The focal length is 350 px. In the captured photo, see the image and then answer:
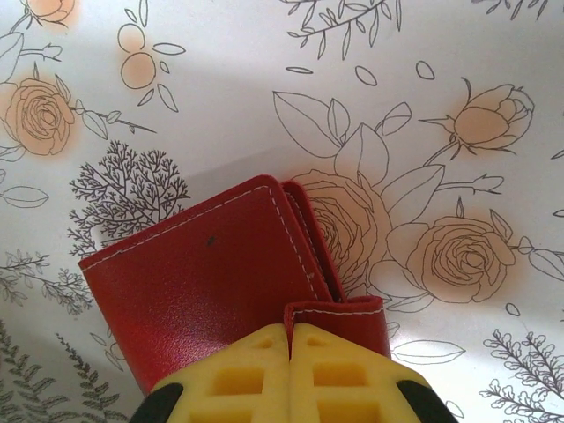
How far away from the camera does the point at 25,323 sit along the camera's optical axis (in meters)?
0.138

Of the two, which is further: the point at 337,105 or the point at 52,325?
the point at 52,325

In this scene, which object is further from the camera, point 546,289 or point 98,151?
point 98,151

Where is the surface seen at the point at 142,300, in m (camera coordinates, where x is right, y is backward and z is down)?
(-0.043, -0.103, 0.027)

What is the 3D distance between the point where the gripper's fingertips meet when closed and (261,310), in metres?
0.012

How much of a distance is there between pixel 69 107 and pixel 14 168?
0.034 m

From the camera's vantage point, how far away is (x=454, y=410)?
107 millimetres

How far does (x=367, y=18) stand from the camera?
0.093 meters

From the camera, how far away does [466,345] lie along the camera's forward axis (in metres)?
0.103

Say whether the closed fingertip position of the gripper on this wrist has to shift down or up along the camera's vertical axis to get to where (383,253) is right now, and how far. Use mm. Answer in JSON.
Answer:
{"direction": "up", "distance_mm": 23}

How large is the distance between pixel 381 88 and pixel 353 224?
3.9 cm

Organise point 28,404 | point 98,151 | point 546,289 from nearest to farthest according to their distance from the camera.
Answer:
point 546,289 < point 98,151 < point 28,404

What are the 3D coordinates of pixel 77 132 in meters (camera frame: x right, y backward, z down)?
(-0.072, -0.118, -0.027)

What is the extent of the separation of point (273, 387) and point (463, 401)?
7.7 cm

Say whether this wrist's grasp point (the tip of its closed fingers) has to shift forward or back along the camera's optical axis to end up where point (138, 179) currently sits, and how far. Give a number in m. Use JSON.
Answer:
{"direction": "forward", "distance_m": 0.023}

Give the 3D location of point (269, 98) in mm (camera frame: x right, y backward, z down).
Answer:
(-5, -103, -34)

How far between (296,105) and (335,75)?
0.014 meters

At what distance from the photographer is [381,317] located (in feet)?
0.311

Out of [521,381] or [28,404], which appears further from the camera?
[28,404]

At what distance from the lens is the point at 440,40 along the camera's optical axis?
0.297 feet

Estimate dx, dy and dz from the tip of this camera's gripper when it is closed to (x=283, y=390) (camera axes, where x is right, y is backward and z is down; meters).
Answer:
(-0.001, 0.032, -0.004)

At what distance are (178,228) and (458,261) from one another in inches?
3.22

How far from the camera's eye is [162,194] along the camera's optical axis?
11.5 cm

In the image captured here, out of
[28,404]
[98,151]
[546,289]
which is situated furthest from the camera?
[28,404]

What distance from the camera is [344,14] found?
9.4cm

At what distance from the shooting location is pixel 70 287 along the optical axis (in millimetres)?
131
